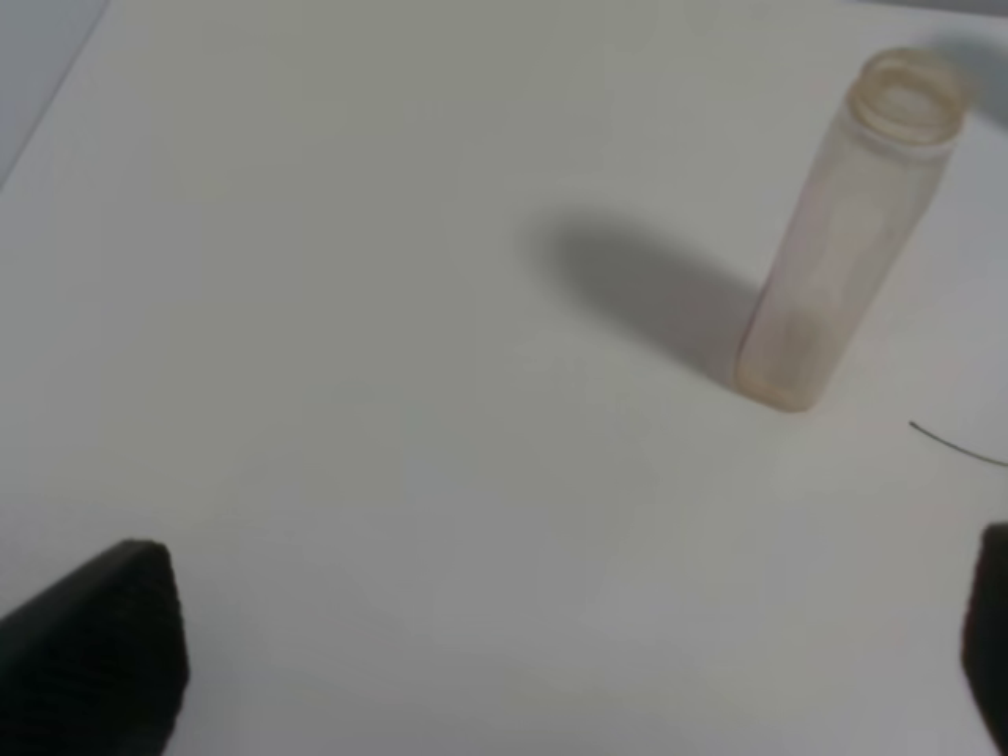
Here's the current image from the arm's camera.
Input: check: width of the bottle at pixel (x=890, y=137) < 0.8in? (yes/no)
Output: no
